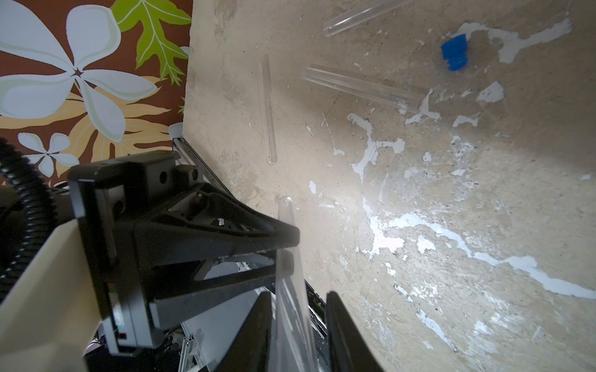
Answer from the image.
Which direction and how far sideways to align the fingertips with the test tube at (400,98), in centimetres? Answer: Right 9.8 centimeters.
Can you tell me the distance from the gripper's fingers to the blue stopper at (454,48), in centimetres? Answer: Approx. 20.1 centimeters.
In the gripper's own coordinates, how far up or down is the test tube at (400,98) from its approach axis, in centimetres? Answer: Up 6.8 centimeters.
